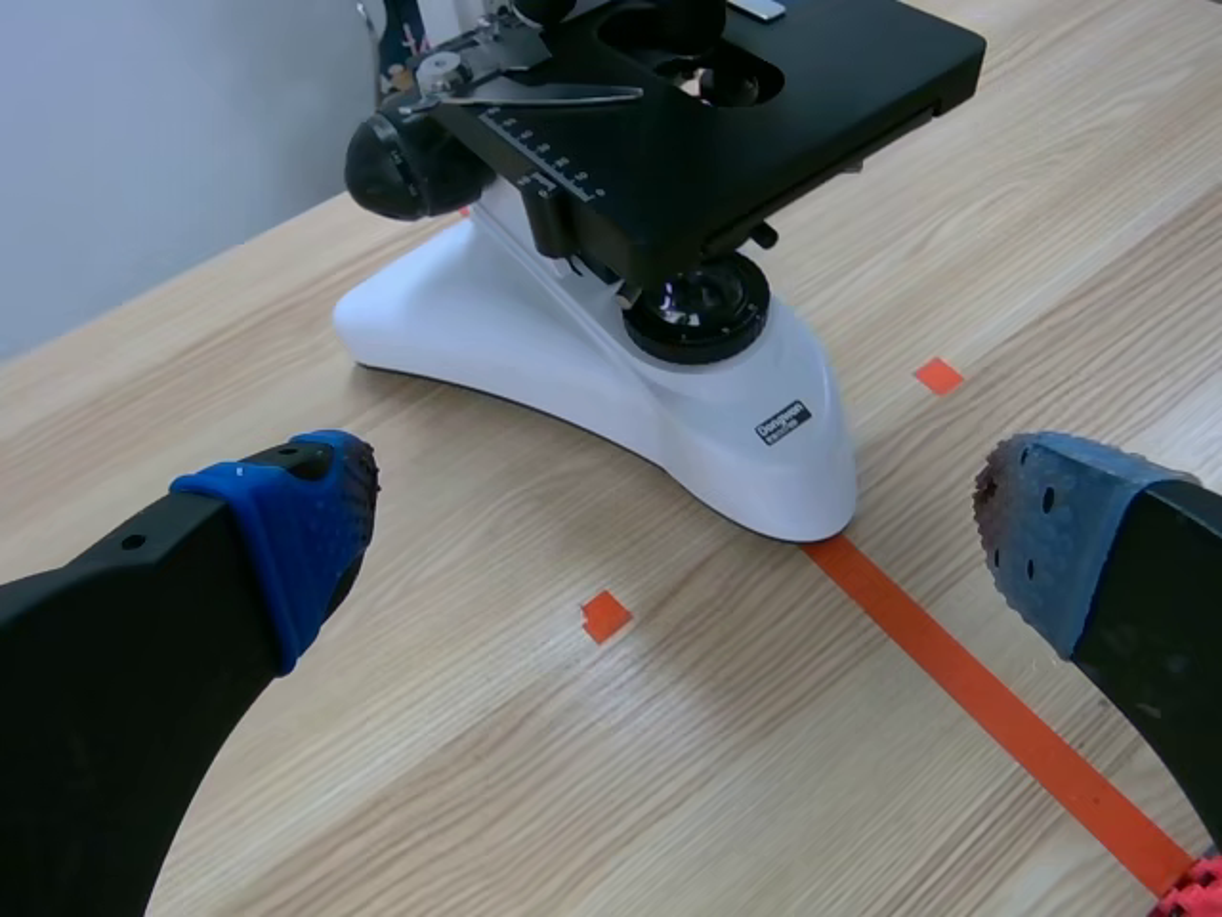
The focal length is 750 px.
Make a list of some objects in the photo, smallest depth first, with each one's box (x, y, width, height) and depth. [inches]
black and white microscope: [334, 0, 651, 543]; 8.4 in
orange tape strip: [804, 537, 391, 359]; 10.2 in
orange tape square: [582, 590, 50, 54]; 13.2 in
orange tape square: [915, 357, 49, 38]; 15.2 in

